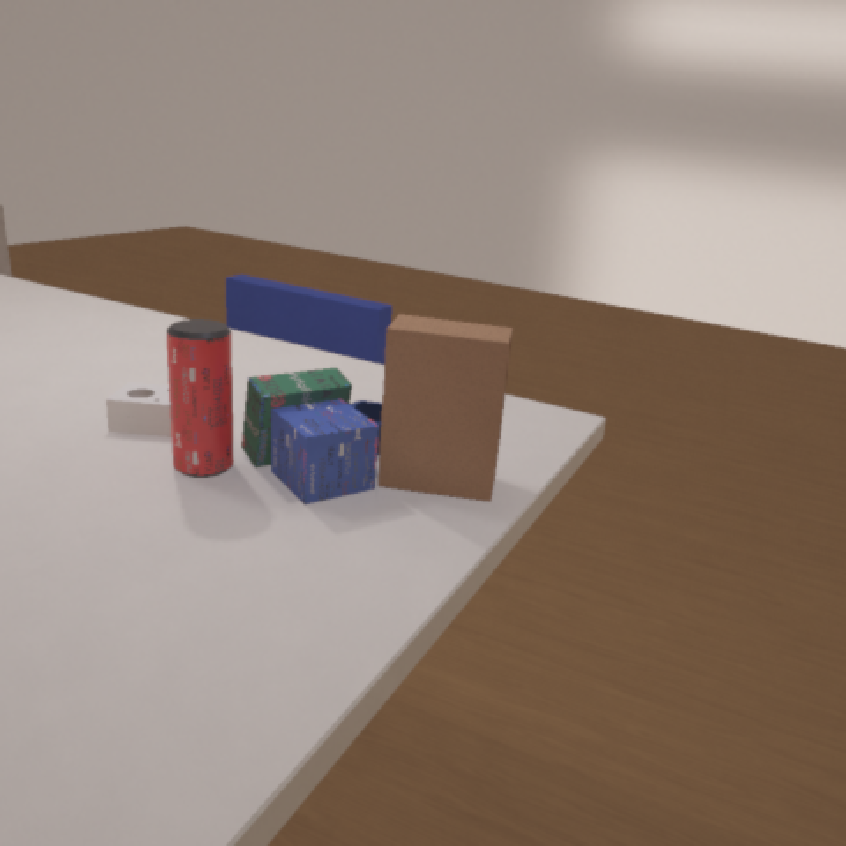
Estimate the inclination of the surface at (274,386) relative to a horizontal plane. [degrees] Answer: 15
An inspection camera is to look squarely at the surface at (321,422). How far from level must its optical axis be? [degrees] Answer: 90
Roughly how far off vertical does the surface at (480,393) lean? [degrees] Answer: 0
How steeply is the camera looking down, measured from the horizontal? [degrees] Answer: 22
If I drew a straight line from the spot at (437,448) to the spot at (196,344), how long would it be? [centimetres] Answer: 22
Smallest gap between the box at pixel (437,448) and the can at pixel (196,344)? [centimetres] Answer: 14
